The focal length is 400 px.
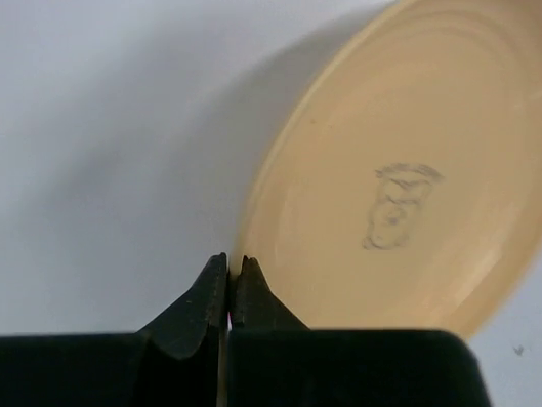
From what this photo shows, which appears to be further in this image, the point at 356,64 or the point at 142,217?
the point at 142,217

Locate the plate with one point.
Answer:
(406, 166)

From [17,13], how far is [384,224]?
0.690 ft

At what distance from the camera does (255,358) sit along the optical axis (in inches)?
1.32

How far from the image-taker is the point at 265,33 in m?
0.201

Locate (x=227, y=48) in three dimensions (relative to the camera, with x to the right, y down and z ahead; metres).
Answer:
(-0.022, -0.078, 0.205)

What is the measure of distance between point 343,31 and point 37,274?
0.241 metres

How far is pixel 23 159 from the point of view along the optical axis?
23.2 centimetres

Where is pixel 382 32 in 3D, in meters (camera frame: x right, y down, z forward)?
(0.036, -0.055, 0.132)

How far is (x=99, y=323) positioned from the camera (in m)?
0.272

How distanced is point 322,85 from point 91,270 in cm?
19.9

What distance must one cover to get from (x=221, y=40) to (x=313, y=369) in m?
0.198

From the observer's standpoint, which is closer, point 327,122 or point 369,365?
point 369,365

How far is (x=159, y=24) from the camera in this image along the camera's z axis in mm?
202

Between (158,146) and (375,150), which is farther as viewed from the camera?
(158,146)

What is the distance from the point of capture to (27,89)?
0.712 ft

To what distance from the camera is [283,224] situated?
0.154m

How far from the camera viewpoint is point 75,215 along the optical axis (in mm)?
243
